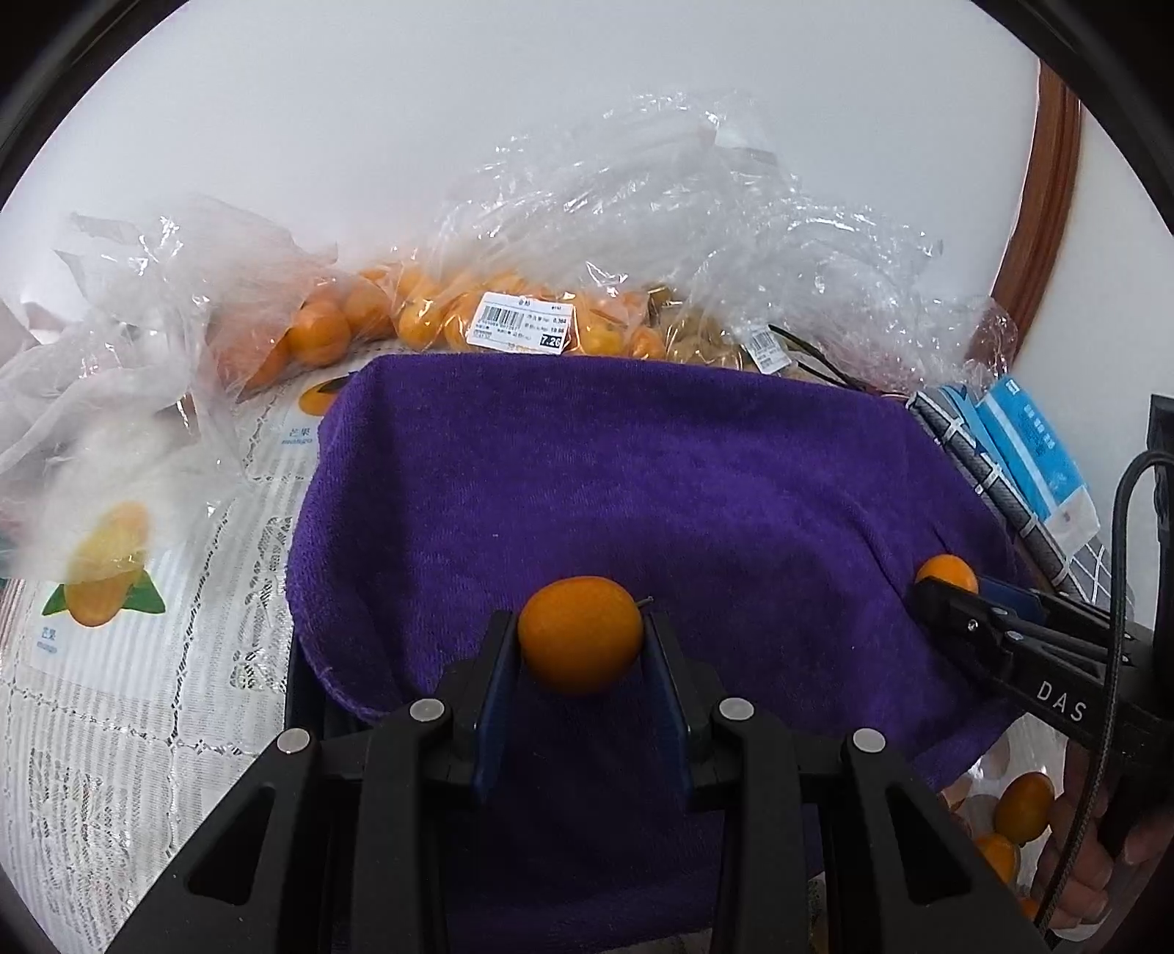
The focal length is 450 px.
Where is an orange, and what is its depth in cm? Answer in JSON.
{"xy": [580, 630], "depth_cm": 10.5}
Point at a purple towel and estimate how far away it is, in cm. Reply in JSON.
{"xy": [780, 514], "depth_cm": 19.5}
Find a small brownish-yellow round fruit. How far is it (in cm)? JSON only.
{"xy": [947, 568], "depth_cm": 15.4}
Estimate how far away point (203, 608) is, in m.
0.120
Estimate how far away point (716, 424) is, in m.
0.222
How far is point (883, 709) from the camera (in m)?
0.132
